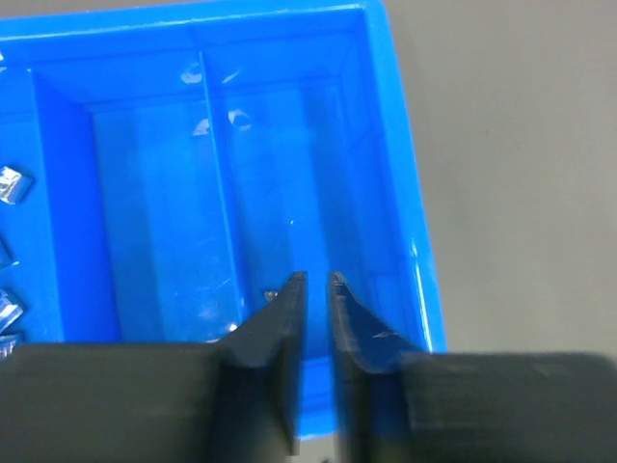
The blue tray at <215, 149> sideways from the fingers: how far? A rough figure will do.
About 5 centimeters left.

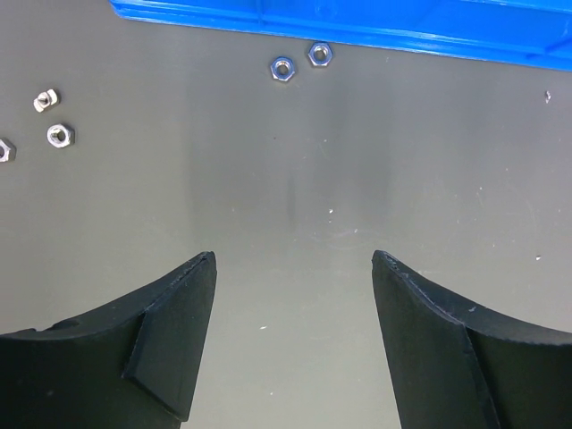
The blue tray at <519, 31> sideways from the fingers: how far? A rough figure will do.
About 11 centimeters right.

